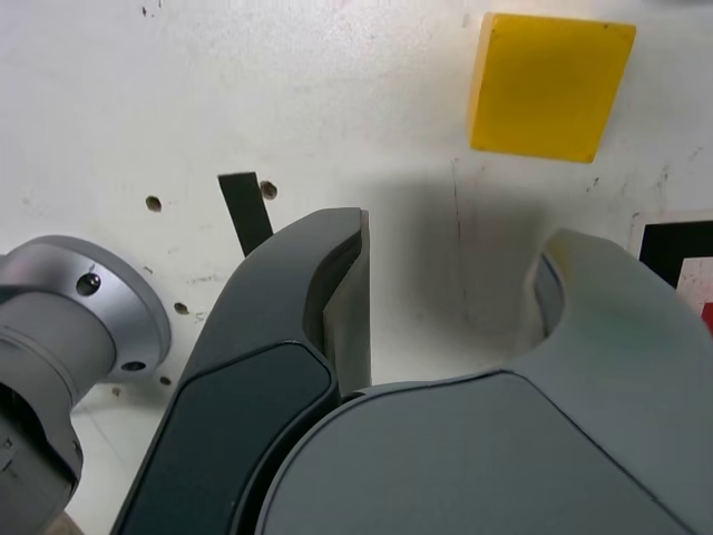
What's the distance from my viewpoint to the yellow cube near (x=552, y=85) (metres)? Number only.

0.13

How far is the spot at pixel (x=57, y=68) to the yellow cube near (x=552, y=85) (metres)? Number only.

0.21

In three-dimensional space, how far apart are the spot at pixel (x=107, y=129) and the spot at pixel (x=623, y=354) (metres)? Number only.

0.23

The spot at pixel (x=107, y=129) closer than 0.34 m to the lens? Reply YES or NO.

YES.

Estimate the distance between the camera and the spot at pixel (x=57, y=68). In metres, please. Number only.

0.20

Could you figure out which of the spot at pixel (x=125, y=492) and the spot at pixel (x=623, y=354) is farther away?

spot at pixel (x=125, y=492)

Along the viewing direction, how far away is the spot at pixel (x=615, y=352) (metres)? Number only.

0.07

